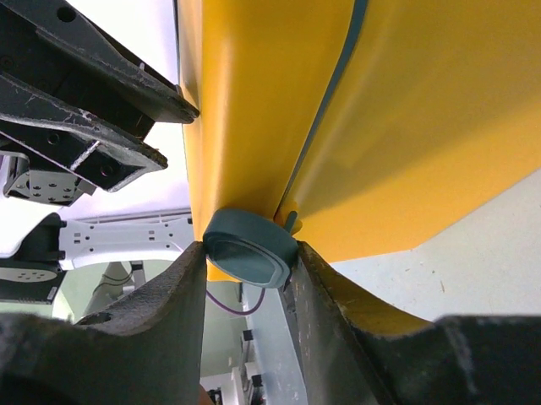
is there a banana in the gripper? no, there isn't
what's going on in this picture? dark gripper fingers are holding a small round teal object next to big yellow panels, with black and white hardware off to the left.
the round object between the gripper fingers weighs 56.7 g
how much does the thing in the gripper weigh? 56.7 g
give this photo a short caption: a gripper holds a small round teal object against a yellow surface.
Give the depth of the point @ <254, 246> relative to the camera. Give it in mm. approximately 126 millimetres
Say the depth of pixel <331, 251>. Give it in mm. approximately 217 millimetres
